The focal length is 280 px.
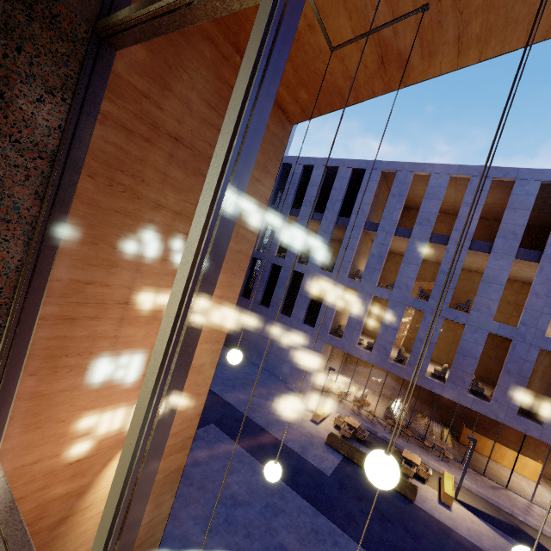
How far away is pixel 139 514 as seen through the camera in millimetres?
1440

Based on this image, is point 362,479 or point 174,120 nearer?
point 174,120

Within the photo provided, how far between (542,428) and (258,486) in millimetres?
13107

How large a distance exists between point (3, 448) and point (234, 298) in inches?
125

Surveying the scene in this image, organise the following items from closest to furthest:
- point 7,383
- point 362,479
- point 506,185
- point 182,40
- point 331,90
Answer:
1. point 7,383
2. point 182,40
3. point 331,90
4. point 362,479
5. point 506,185

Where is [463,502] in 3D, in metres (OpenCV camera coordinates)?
(8.51, 10.27, 12.47)

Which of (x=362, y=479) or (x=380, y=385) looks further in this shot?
(x=380, y=385)

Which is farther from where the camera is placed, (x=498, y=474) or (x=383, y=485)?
(x=498, y=474)

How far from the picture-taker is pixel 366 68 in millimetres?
3631

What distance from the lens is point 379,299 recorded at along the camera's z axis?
932 inches

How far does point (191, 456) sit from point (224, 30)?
12.0 m

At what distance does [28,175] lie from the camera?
2266 millimetres

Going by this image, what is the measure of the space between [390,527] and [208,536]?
657 cm

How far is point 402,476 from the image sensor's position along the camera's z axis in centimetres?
1292

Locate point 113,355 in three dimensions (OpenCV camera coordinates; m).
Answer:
(-1.94, 0.95, 3.30)

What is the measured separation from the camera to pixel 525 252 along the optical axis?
1403cm

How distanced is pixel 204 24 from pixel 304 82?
146 cm

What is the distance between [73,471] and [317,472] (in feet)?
35.3

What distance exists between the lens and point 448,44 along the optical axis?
325 cm

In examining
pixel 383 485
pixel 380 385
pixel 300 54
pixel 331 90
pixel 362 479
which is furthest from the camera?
pixel 380 385

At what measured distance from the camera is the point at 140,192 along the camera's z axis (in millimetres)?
3031

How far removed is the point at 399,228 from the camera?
17328 millimetres

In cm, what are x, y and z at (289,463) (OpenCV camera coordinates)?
(59, 776, 1136)
